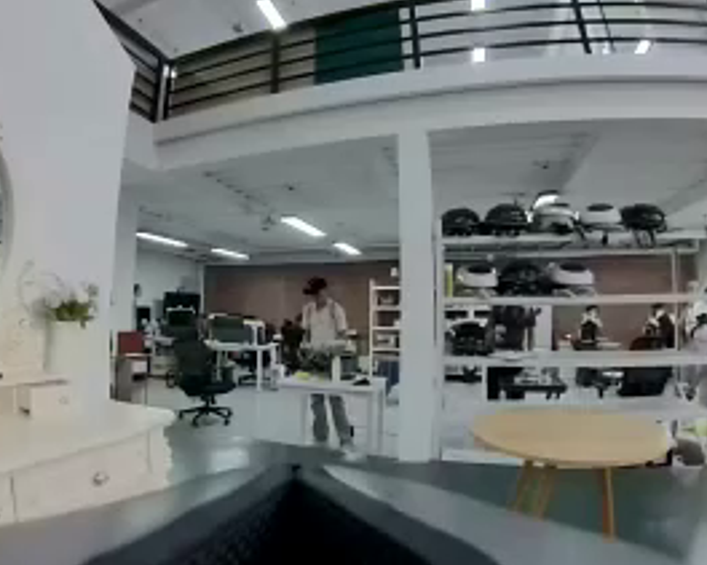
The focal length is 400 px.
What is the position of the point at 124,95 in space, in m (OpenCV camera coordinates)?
(-0.883, -0.742, 1.338)

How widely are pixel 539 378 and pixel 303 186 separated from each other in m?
3.25

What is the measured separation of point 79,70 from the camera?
109.3 cm

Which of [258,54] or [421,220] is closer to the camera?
[421,220]

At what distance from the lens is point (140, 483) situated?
34.07 inches

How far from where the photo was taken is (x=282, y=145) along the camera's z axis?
10.377ft

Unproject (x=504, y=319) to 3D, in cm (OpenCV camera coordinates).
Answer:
(155.2, 38.3, 406.5)

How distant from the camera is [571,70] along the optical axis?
2.50 m

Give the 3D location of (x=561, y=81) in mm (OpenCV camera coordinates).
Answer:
(1481, -1386, 2544)

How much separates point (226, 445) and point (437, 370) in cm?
191.2

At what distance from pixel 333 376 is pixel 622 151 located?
3.14 meters

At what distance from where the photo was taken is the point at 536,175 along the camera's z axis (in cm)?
398.2

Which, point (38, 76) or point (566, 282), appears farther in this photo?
point (566, 282)

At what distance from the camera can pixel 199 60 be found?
3614 mm

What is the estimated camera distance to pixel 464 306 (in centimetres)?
300.3

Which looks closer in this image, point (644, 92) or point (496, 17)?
point (644, 92)

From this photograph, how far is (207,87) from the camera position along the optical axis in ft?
11.72

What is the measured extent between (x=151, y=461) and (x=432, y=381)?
210.9 centimetres

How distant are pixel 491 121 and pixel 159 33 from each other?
15.704ft

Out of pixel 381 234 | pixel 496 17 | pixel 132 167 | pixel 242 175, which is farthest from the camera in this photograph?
pixel 381 234

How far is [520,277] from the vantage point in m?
2.71

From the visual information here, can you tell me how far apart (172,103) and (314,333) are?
2.77m

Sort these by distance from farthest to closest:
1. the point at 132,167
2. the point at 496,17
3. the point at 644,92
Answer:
the point at 132,167
the point at 496,17
the point at 644,92
